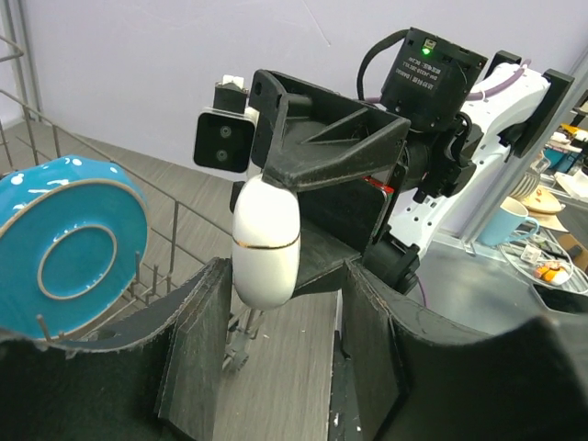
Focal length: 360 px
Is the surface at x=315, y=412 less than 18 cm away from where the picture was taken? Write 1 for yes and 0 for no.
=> 0
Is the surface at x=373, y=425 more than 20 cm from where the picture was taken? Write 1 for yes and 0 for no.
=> 0
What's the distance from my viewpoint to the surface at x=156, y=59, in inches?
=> 27.6 in.
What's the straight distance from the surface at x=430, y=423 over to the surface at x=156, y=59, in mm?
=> 787 mm.
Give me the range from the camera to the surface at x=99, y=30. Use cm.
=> 68.5 cm.
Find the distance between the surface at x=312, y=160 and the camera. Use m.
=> 0.137 m.
